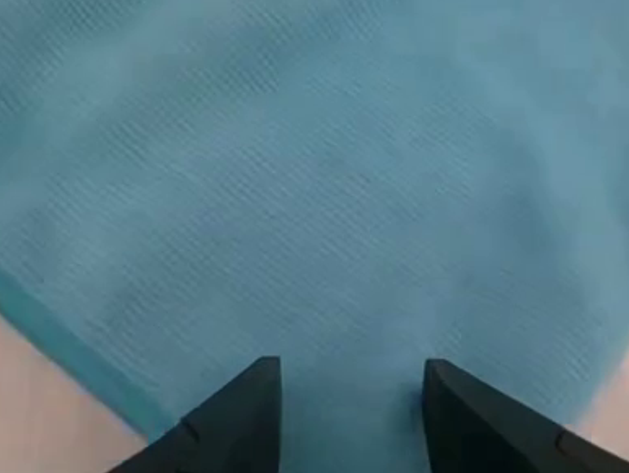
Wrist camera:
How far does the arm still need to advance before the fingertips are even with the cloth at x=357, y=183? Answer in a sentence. The approach-axis offset between the TCP and the cloth is 3.5 centimeters.
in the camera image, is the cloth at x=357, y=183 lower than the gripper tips No.
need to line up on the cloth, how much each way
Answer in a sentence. The end effector points straight at the cloth after shifting 0.2 centimeters right and 3.4 centimeters up.
